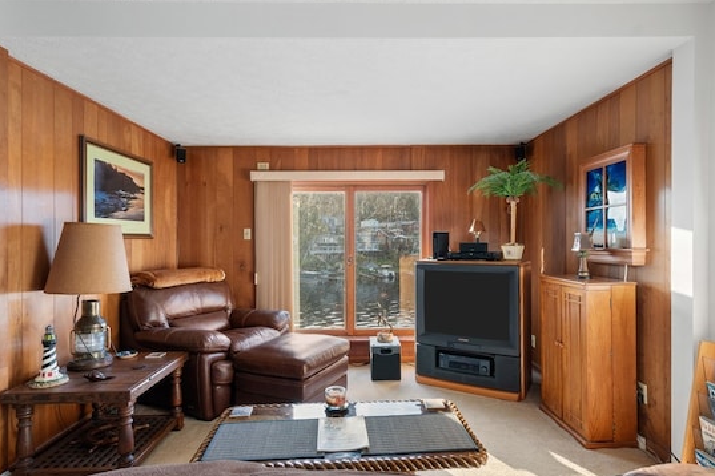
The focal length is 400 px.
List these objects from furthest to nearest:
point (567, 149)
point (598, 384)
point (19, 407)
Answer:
point (567, 149) → point (598, 384) → point (19, 407)

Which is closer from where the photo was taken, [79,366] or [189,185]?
[79,366]

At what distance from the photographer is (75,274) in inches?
91.3

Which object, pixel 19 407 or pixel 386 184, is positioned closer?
pixel 19 407

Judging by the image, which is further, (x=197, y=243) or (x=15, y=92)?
(x=197, y=243)

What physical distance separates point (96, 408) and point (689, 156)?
3792 millimetres

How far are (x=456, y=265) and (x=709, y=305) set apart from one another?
178 cm

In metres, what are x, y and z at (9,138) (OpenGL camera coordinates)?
(-1.93, 0.55, -2.22)

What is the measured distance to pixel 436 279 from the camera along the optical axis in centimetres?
367

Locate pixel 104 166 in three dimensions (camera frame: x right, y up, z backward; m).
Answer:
(-1.98, 0.56, -3.12)

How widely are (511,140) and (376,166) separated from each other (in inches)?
56.5

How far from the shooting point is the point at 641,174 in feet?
8.10

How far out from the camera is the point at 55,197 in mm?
2590

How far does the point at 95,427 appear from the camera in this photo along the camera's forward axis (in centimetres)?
255

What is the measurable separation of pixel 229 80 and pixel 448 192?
2.59 meters

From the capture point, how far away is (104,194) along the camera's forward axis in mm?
3123

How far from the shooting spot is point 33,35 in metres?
2.00

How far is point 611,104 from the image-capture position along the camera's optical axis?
282 cm

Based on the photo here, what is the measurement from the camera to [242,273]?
14.3ft

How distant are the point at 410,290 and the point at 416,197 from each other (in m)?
1.04

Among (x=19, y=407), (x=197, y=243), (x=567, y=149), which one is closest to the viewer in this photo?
(x=19, y=407)

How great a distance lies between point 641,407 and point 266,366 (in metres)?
2.50

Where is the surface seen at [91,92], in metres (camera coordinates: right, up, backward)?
(-1.86, 1.02, -2.78)
